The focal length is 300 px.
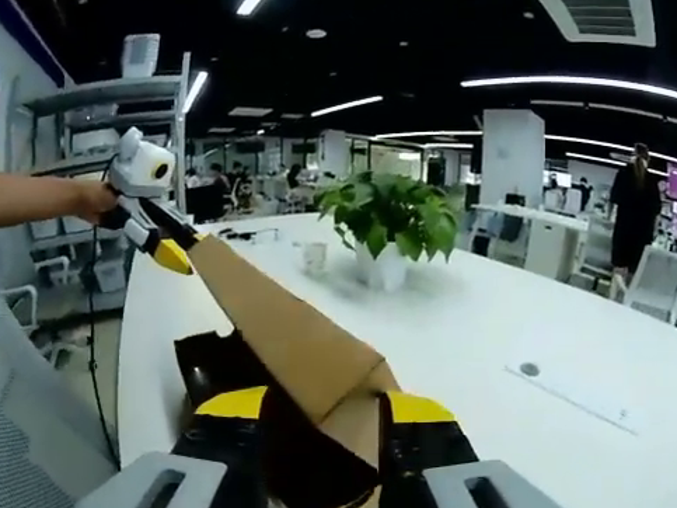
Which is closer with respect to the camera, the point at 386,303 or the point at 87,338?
the point at 386,303

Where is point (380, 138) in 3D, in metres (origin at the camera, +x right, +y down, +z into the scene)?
(0.912, -2.449, 5.930)

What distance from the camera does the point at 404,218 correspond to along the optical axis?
67.8 centimetres

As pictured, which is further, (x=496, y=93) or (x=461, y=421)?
(x=496, y=93)

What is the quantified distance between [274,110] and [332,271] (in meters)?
5.924

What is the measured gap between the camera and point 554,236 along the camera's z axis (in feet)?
7.847

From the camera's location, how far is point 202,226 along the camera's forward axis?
1478 millimetres

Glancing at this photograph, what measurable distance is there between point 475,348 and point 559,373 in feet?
0.583

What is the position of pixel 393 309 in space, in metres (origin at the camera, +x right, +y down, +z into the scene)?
(0.123, 0.124, 0.650)

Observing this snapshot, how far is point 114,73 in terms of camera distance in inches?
86.34

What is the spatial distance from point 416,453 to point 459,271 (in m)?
0.917

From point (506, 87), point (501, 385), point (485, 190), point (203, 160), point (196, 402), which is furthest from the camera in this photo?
point (203, 160)

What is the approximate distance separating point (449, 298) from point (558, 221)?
2675 mm

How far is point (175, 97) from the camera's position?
202.0 cm

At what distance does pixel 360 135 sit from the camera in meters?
6.050

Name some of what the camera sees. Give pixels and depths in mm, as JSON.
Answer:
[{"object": "plant", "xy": [394, 215], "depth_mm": 675}, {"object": "lid", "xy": [282, 329], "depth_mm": 144}]

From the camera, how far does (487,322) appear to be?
0.588 metres

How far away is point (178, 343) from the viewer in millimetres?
337
